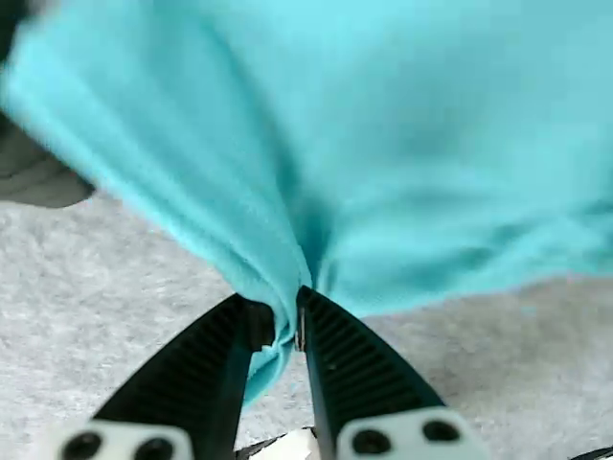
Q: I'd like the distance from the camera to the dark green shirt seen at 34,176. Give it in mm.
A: 131 millimetres.
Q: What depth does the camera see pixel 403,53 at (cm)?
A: 12.7 centimetres.
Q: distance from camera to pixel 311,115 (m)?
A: 0.138 metres.
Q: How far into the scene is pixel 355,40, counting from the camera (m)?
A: 0.124 metres.
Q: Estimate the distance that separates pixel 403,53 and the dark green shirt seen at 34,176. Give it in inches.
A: 4.5 inches.
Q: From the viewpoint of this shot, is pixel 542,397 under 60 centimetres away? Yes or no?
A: Yes.
